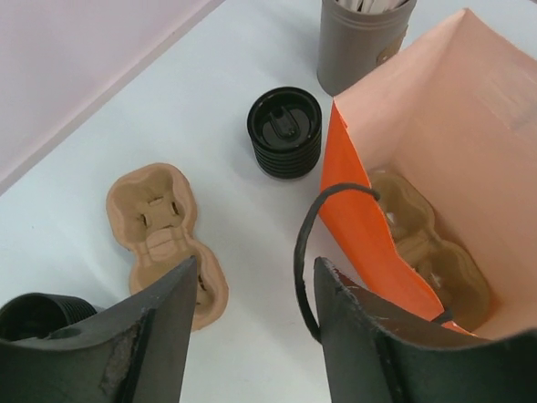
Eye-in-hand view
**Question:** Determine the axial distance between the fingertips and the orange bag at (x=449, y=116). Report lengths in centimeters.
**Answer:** 17.8

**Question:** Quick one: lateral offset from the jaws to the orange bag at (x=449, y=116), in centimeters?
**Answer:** right: 16.4

